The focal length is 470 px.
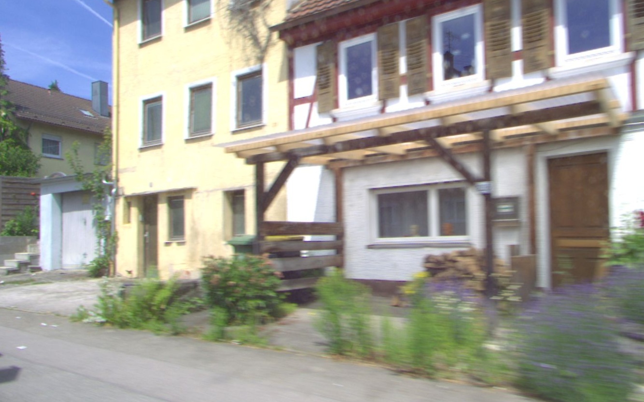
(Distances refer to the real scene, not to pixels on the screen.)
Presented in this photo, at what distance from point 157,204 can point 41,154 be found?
2150 centimetres

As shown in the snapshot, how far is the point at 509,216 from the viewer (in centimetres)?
649

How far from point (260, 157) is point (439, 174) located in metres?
2.74

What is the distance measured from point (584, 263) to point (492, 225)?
2326 mm

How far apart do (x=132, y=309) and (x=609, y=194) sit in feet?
21.2

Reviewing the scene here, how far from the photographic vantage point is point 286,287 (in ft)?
23.3

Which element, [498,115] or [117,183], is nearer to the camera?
[498,115]

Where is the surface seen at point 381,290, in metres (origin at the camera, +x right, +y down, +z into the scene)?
(1.00, 1.45, 7.83)

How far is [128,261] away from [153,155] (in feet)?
8.41

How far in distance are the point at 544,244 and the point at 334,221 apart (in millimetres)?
3682

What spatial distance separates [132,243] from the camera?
12123mm

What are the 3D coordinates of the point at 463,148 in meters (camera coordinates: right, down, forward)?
(2.13, -0.76, 6.98)

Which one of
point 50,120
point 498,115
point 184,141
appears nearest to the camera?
point 498,115

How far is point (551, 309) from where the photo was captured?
6.14 meters

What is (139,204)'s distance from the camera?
39.7 ft

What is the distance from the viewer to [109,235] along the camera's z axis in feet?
41.5

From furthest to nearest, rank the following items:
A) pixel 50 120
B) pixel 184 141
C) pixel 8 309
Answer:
pixel 50 120 > pixel 184 141 > pixel 8 309

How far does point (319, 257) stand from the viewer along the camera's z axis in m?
7.76

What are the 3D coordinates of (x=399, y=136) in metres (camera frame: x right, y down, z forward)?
(0.92, -0.73, 5.51)

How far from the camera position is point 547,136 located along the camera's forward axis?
6217mm

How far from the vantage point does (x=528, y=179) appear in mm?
6417

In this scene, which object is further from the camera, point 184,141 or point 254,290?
point 184,141

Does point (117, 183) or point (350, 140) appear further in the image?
point (117, 183)
